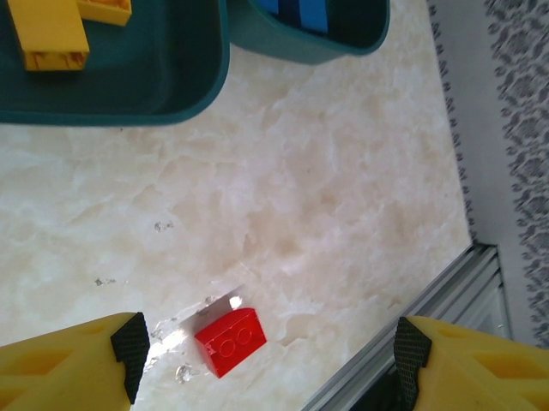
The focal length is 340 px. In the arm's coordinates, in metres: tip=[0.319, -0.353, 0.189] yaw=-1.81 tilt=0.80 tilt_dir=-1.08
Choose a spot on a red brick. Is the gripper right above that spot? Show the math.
Red brick: at (230, 341)
Going straight down, the gripper lands at: (117, 266)
Offset right in the picture ≈ 0.076 m
Offset up in the picture ≈ -0.060 m
Picture right, in the arm's axes = (cos(yaw), sin(yaw)) = (cos(-1.81), sin(-1.81)) = (-0.237, -0.972)
Picture up, in the arm's axes = (-sin(yaw), cos(yaw)) = (0.972, -0.237)
Move = offset right · picture right + offset up · picture up = 0.076 · (-0.237, -0.972) + (-0.060) · (0.972, -0.237) = (-0.076, -0.060) m
Target = tip + move = (0.319, -0.353) + (-0.076, -0.060) = (0.243, -0.413) m
Length of the move = √((-0.076)² + (-0.060)²) = 0.097 m
Lined up (within 0.02 m)? 0.097 ≥ 0.02, so no
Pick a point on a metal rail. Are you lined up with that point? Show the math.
Metal rail: at (436, 295)
Going straight down, the gripper lands at: (117, 266)
Offset right in the picture ≈ 0.412 m
Offset up in the picture ≈ -0.069 m
Picture right, in the arm's axes = (cos(yaw), sin(yaw)) = (cos(-1.81), sin(-1.81)) = (-0.237, -0.972)
Picture up, in the arm's axes = (-sin(yaw), cos(yaw)) = (0.972, -0.237)
Move = offset right · picture right + offset up · picture up = 0.412 · (-0.237, -0.972) + (-0.069) · (0.972, -0.237) = (-0.165, -0.384) m
Target = tip + move = (0.319, -0.353) + (-0.165, -0.384) = (0.154, -0.737) m
Length of the move = √((-0.165)² + (-0.384)²) = 0.418 m
Lined up (within 0.02 m)? 0.418 ≥ 0.02, so no
